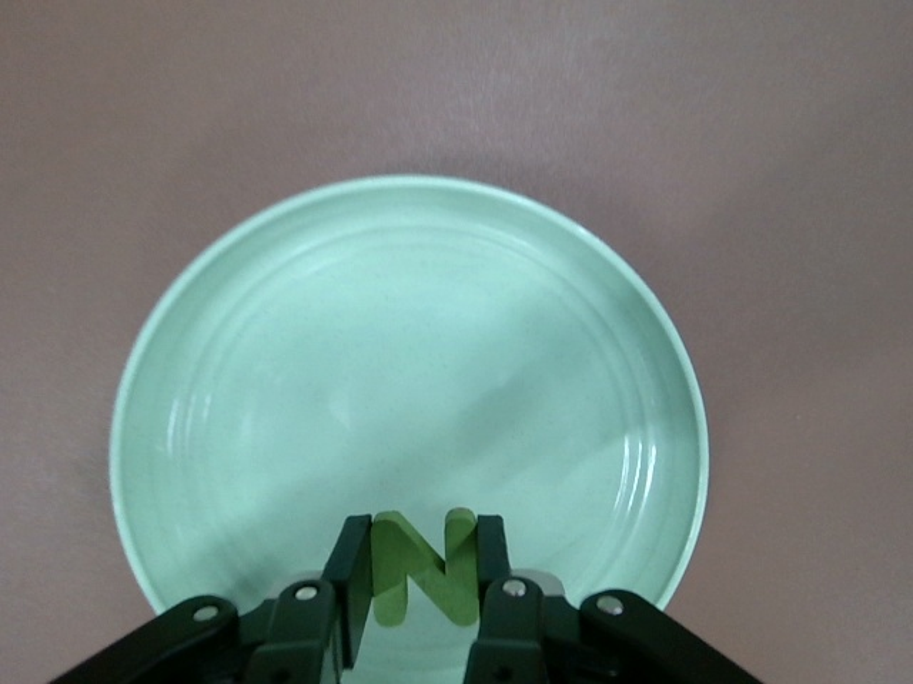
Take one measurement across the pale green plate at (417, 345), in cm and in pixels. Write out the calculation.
Physical size ≈ 18.7 cm
Edges: (119, 395), (698, 389)
Apparent size = √((698 − 119)² + (395 − 389)²) = 579 px
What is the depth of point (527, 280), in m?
0.193
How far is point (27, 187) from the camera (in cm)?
19.0
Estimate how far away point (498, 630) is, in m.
0.101
